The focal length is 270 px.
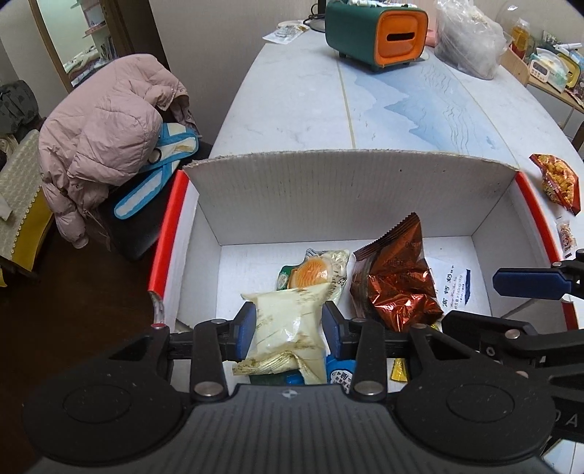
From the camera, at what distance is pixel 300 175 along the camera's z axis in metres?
0.20

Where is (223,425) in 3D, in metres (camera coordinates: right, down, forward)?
(-0.014, 0.038, 0.047)

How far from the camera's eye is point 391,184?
0.20 metres

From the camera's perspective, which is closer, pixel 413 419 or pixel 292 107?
pixel 413 419

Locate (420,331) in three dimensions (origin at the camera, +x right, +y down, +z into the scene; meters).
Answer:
(0.048, 0.032, 0.087)

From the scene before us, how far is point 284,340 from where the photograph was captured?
133 millimetres

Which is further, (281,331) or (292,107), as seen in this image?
(292,107)

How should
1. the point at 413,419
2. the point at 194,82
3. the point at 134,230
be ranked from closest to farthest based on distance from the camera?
1. the point at 413,419
2. the point at 134,230
3. the point at 194,82

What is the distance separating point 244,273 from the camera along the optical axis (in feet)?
0.83

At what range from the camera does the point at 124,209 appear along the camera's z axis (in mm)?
686

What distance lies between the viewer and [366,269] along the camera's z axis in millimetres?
190

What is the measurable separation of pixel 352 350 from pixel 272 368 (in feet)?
0.17

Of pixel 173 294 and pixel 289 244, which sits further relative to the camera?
pixel 289 244

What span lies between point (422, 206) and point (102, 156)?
755mm

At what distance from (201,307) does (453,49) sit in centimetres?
76.0

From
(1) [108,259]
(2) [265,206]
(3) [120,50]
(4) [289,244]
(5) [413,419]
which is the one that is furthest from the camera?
(3) [120,50]

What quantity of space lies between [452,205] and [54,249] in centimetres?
174.5

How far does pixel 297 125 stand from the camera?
1.203 feet

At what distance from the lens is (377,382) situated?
6.0 cm

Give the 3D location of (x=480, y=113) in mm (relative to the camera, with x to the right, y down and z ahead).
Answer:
(368, -248, 385)

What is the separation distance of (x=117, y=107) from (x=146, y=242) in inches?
15.88

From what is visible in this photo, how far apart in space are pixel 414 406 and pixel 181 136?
36.91 inches

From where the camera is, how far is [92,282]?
3.371ft
